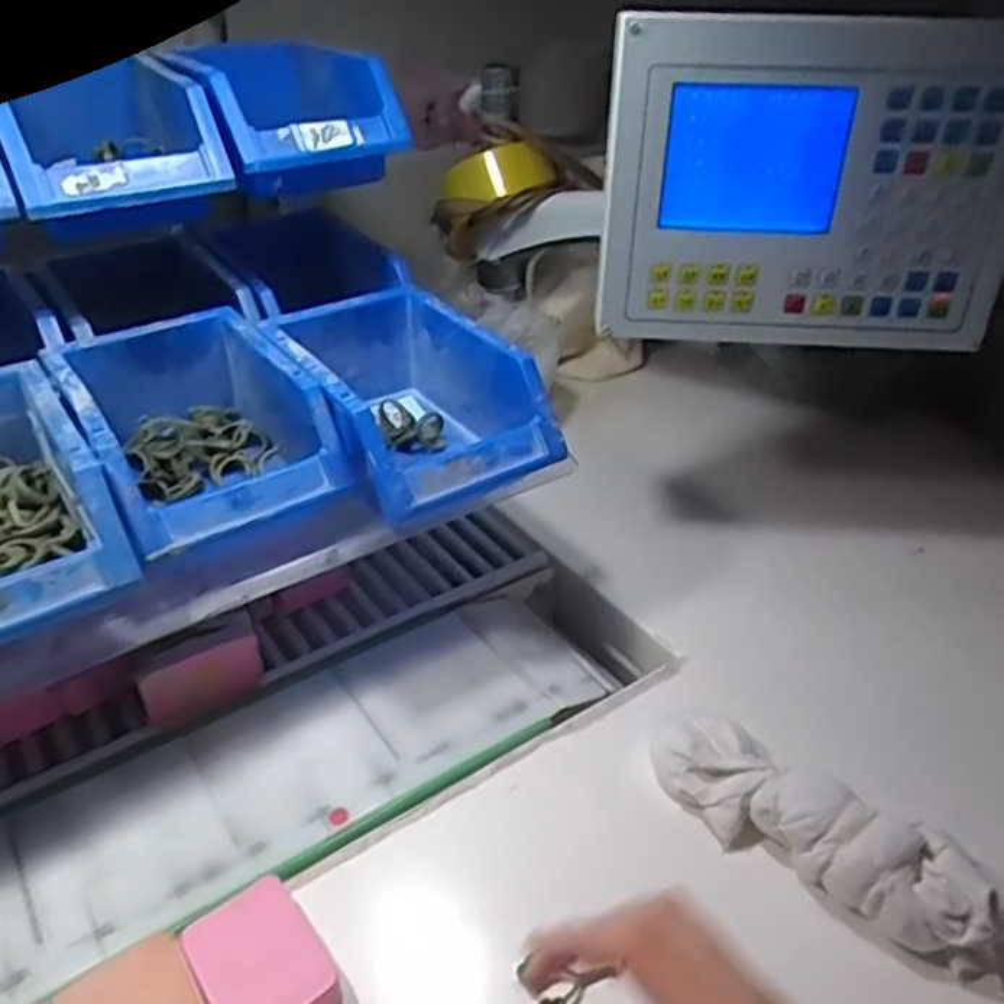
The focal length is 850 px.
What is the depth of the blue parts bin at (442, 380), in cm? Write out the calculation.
Edge pixels: (262, 324), (569, 463)
Physical size ~ 21.7 cm
Size in the image = sqrt((569 - 262)**2 + (463 - 324)**2) = 337 px
Depth = focal length * physical size / size in the image = 850 * 21.7 / 337 = 54.7 cm
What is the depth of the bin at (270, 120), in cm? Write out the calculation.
Edge pixels: (158, 56), (411, 145)
Physical size ~ 19.7 cm
Size in the image = sqrt((411 - 158)**2 + (145 - 56)**2) = 268 px
Depth = focal length * physical size / size in the image = 850 * 19.7 / 268 = 62.5 cm
